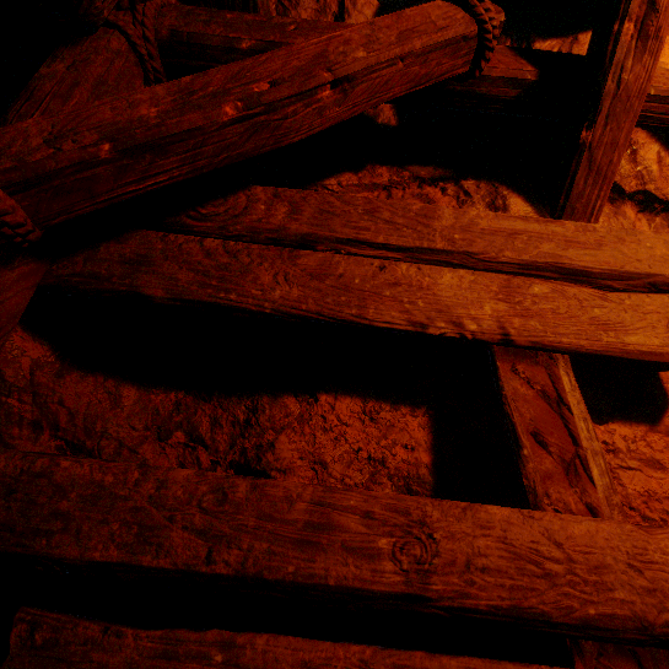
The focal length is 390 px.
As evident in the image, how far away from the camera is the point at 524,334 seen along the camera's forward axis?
1153mm

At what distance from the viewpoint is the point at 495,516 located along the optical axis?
903 mm

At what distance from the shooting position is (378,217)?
4.40 ft

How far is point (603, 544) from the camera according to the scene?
88 centimetres

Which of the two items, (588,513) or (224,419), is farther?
(224,419)

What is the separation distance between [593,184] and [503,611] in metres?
1.44

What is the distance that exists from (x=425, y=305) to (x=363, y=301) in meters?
0.19

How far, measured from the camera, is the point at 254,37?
150cm

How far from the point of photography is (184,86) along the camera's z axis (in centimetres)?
108

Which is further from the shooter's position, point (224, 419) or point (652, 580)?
point (224, 419)

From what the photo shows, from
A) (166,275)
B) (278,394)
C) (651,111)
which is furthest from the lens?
(651,111)

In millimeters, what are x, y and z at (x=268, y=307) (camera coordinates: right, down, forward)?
(-194, -78, 1172)

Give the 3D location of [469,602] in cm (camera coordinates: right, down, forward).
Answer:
(29, 58, 82)

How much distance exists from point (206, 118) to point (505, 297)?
3.20ft

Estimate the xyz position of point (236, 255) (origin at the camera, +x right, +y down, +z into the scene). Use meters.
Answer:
(-0.30, -0.24, 1.24)

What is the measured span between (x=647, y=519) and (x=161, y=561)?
56.1 inches

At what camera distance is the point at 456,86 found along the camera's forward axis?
1.54 m

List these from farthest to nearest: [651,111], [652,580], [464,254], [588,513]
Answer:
1. [651,111]
2. [464,254]
3. [588,513]
4. [652,580]

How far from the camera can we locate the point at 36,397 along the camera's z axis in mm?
1293

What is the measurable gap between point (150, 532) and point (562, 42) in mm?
2351

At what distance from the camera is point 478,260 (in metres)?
1.29

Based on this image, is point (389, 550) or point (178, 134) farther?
point (178, 134)

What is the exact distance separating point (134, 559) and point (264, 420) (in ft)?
1.93
